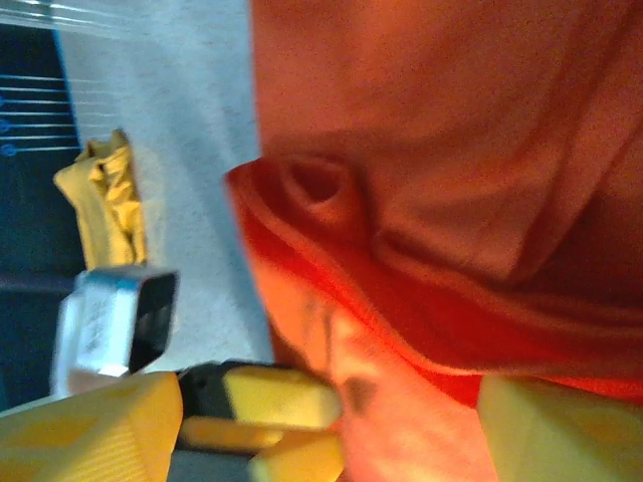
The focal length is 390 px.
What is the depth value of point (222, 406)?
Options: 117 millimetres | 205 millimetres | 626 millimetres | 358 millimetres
205 millimetres
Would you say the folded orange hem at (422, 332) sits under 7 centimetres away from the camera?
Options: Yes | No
No
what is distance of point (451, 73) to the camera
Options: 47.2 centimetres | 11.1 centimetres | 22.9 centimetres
11.1 centimetres
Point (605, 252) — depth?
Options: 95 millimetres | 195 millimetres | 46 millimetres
95 millimetres
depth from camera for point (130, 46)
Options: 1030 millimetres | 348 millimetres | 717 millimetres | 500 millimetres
348 millimetres
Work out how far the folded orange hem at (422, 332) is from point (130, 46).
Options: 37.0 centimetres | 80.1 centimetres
37.0 centimetres
